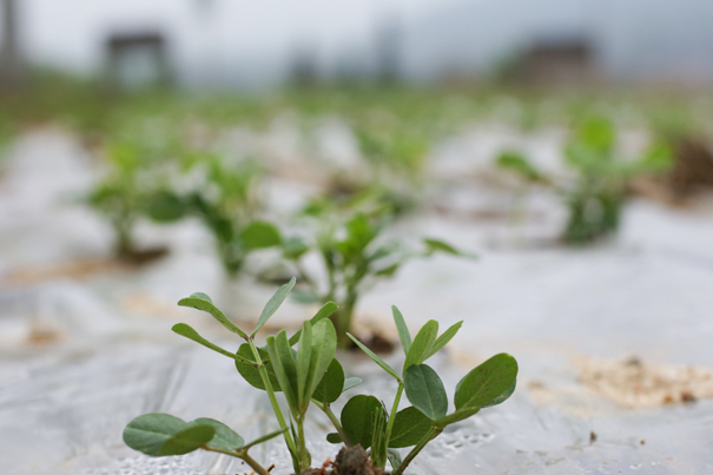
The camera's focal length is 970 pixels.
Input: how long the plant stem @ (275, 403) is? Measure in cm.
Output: I'd say 4.3 centimetres.
